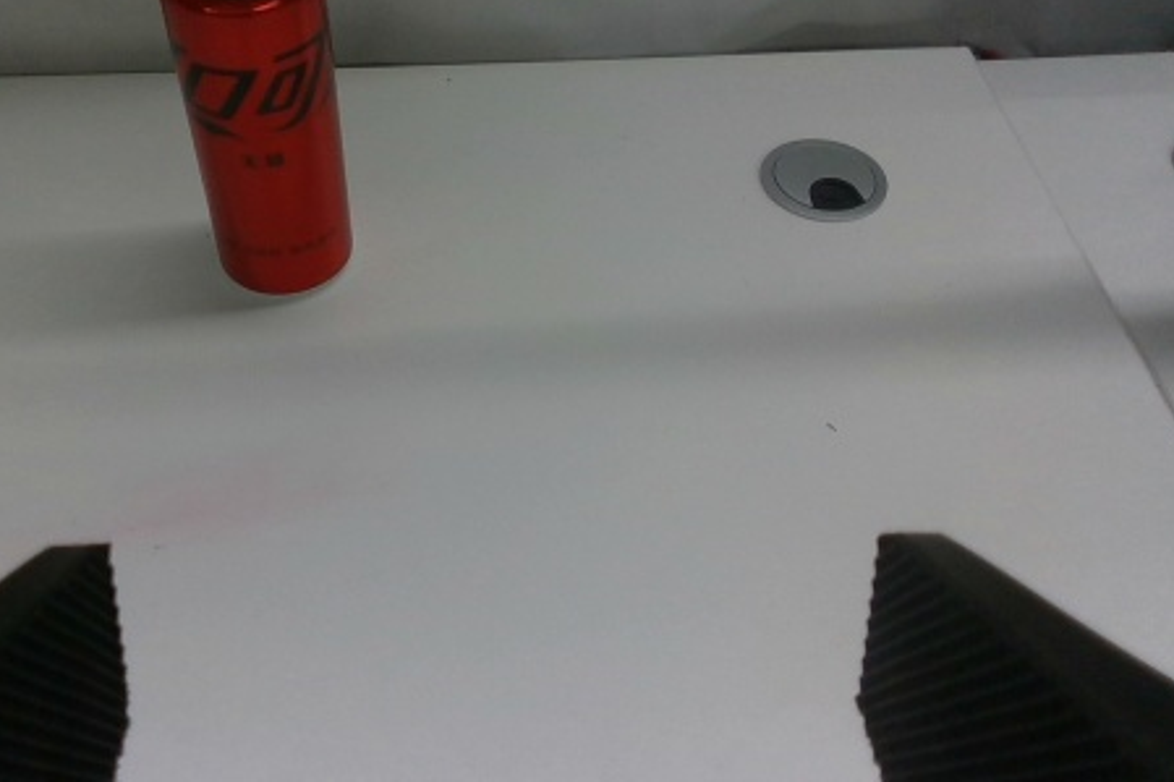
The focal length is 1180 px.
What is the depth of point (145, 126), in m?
0.58
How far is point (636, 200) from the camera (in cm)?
53.8
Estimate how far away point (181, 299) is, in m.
0.50
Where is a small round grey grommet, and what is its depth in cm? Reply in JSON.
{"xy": [822, 176], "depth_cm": 54.6}
